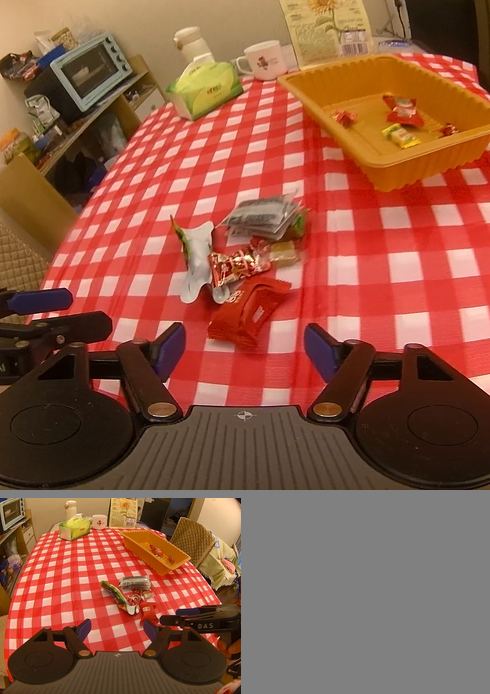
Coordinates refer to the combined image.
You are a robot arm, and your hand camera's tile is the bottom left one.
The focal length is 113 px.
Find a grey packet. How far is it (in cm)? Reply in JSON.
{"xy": [134, 583], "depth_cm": 30.1}
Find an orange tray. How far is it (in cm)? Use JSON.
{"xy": [141, 547], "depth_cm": 36.6}
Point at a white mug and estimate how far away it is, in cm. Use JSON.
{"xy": [99, 522], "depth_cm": 53.2}
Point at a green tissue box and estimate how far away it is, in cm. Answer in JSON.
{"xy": [74, 528], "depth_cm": 42.8}
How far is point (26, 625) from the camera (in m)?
0.204
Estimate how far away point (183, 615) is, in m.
0.153
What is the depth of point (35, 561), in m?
0.349
